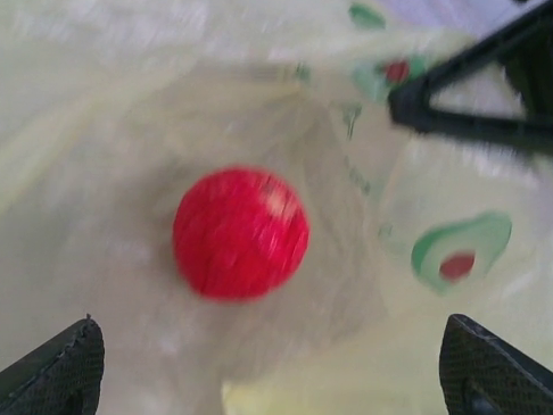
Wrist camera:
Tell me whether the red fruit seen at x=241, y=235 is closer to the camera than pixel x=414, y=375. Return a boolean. True
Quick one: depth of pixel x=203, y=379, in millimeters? Pixel x=203, y=379 sits about 218 mm away.
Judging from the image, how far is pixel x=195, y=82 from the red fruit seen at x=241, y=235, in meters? I'd say 0.144 m.
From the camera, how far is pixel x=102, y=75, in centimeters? It's 26.5 cm away.
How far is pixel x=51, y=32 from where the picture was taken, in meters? It's roughly 0.261 m from the lens.
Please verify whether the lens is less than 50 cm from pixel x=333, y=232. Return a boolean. True
